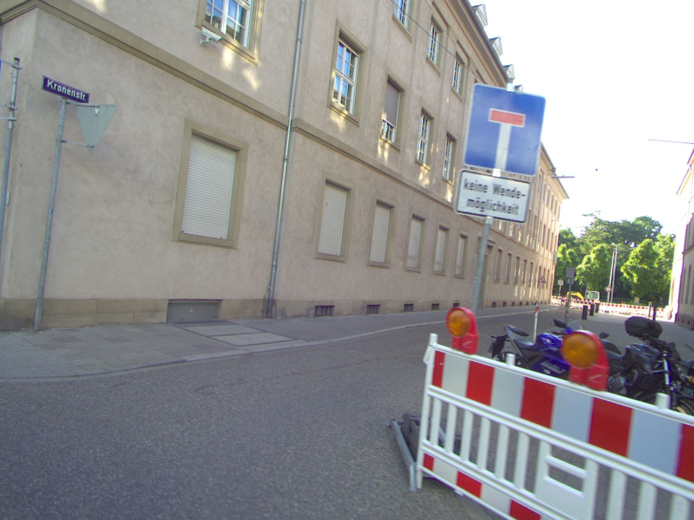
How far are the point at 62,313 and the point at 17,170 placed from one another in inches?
87.4

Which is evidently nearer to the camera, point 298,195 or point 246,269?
point 246,269

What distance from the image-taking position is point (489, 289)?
2739 centimetres

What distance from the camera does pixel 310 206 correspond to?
11831 millimetres

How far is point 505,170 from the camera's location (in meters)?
3.17

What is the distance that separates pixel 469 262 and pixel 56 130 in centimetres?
2020

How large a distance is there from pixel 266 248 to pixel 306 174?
7.32 ft

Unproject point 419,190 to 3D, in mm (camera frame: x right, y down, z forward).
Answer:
(2937, -2699, 17228)

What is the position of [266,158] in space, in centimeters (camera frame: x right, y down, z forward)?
(-198, -240, 1070)

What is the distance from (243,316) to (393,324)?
507cm

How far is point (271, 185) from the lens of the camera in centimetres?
1092

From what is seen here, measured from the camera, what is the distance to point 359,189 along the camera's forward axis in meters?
13.8

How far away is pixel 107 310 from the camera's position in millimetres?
7827

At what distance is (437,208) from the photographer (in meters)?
19.0

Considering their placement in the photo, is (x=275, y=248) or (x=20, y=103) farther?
(x=275, y=248)

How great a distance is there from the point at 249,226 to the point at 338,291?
393 centimetres

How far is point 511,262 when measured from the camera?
31.8 metres

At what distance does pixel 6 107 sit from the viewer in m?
6.67

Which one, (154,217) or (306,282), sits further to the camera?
(306,282)

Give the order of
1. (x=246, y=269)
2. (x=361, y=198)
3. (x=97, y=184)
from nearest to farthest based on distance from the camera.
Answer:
(x=97, y=184), (x=246, y=269), (x=361, y=198)

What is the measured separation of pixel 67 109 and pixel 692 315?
35.6 metres

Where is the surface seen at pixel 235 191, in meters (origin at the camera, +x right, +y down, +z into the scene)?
(-2.55, -1.52, 10.04)

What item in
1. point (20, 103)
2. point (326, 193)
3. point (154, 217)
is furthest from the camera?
point (326, 193)
